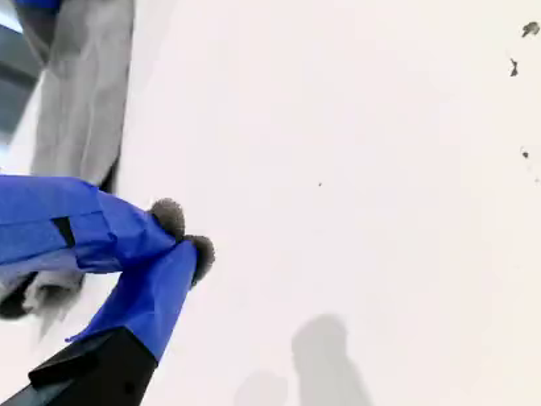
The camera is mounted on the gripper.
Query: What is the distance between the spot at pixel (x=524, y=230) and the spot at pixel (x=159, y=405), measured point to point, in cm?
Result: approx. 15.9 cm
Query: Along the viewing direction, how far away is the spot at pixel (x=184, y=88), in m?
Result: approx. 0.315 m
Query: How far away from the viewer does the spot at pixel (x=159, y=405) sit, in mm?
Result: approx. 228 mm
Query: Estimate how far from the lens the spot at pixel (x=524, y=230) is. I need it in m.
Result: approx. 0.120 m
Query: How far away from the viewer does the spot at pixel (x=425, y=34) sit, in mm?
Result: approx. 162 mm
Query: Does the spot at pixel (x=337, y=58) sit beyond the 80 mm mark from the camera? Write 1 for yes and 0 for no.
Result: 1
